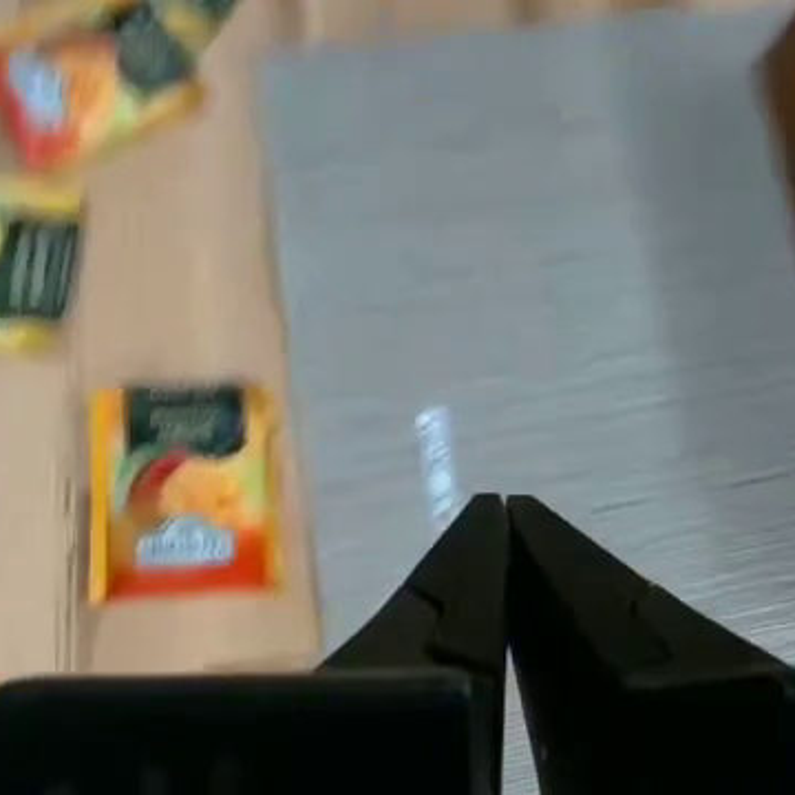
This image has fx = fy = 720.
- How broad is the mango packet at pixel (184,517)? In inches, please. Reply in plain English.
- Looks like 2.6 inches.
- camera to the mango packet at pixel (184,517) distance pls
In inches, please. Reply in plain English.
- The depth is 9.9 inches.
